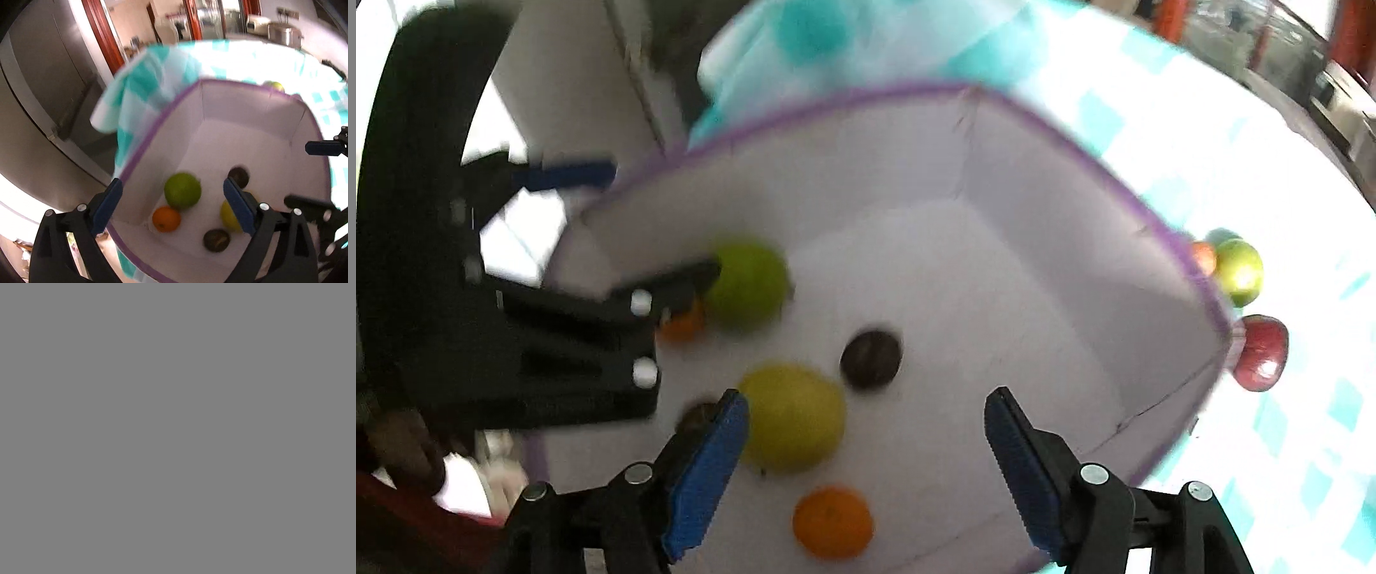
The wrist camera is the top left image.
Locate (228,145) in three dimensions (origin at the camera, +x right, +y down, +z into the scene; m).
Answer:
(0.121, 0.003, 0.276)

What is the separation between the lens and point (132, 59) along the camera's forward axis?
7.41 inches

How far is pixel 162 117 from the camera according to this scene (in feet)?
0.678

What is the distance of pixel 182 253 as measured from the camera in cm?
16.2

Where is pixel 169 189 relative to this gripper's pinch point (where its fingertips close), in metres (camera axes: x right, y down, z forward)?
(-0.005, 0.034, 0.060)

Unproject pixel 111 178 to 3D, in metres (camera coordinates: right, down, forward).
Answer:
(-0.260, 0.147, 0.512)

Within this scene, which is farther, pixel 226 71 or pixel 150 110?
pixel 226 71

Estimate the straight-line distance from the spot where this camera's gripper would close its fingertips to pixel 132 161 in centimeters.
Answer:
6.3

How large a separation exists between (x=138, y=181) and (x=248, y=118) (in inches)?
10.49

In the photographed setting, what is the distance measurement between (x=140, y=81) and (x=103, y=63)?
886mm

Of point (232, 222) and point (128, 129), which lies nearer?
point (232, 222)

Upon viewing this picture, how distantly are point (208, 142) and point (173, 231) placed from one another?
197mm

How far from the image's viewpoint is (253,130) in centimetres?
28.0

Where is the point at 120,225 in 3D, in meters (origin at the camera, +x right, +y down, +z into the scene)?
(-0.066, 0.104, 0.138)

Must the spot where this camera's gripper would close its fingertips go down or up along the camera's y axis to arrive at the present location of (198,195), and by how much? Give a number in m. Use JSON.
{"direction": "down", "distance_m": 0.044}

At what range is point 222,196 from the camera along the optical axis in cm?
21.3

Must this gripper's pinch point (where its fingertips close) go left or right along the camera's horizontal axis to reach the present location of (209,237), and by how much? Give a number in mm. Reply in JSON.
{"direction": "right", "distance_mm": 53}

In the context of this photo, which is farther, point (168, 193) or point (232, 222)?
point (168, 193)

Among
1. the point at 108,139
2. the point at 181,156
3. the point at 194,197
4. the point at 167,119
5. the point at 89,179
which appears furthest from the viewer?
the point at 108,139

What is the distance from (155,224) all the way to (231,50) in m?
0.504

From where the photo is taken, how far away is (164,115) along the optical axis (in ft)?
0.688

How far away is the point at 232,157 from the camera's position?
10.04 inches

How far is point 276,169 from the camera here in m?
0.209

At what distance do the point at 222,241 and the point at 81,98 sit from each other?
2.122 ft

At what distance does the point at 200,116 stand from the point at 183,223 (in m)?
0.236

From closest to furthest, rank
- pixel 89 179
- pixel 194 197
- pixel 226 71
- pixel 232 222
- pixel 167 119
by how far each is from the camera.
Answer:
1. pixel 232 222
2. pixel 194 197
3. pixel 167 119
4. pixel 226 71
5. pixel 89 179

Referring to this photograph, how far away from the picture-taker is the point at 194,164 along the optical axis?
26.8 cm
